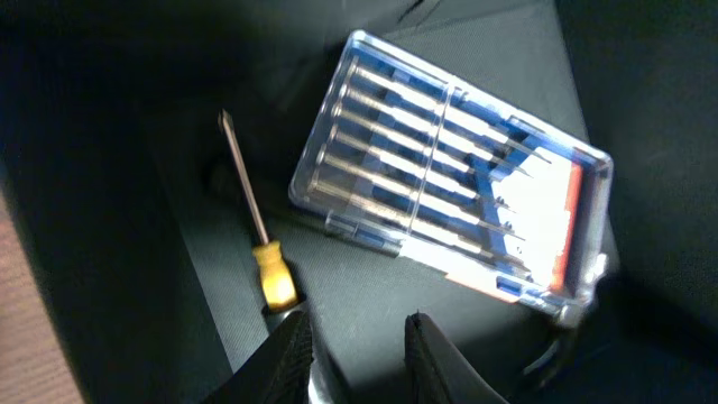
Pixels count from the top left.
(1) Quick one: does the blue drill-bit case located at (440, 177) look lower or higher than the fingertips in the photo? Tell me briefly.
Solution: In the photo, the blue drill-bit case located at (440, 177) appears higher than the fingertips.
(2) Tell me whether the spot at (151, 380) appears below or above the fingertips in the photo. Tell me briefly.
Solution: In the photo, the spot at (151, 380) is below the fingertips.
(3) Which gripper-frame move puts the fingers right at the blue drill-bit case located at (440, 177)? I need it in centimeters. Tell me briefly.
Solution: Approximately 3.2 centimeters right, 1.7 centimeters up and 6.5 centimeters forward.
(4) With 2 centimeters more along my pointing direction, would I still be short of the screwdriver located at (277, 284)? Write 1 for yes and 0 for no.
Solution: 1
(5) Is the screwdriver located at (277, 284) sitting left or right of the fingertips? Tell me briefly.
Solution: Hmm, left.
